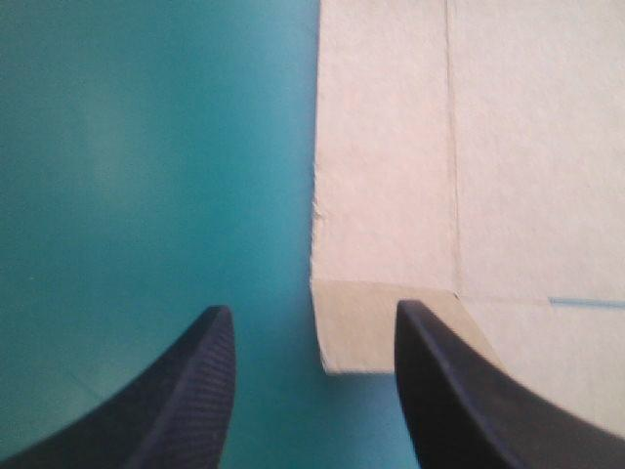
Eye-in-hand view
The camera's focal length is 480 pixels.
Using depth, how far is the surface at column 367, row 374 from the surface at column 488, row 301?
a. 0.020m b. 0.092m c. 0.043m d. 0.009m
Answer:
b
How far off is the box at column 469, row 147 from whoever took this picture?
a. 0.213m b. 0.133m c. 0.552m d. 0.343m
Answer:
d
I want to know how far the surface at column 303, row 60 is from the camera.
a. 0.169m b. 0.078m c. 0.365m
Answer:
c
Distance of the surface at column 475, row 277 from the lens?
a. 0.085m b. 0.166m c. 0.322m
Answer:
c
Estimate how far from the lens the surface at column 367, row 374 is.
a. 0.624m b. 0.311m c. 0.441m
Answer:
b
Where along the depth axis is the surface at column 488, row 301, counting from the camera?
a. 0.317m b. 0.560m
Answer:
a
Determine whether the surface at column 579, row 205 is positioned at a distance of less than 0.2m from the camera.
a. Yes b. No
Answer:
b
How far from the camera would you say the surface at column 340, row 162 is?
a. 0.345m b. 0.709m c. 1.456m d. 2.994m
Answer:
a
